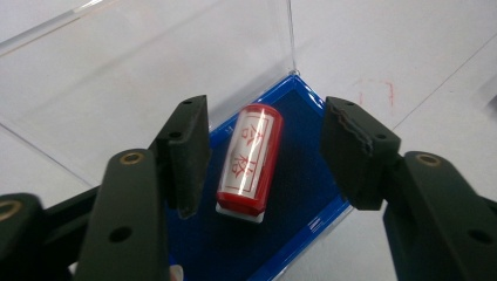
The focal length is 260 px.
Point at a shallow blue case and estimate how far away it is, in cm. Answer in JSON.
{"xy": [225, 248], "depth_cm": 13.1}
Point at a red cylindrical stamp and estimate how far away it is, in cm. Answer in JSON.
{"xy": [242, 194], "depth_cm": 11.1}
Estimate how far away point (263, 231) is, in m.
0.13
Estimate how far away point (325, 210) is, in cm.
13.8
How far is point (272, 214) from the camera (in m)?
0.14
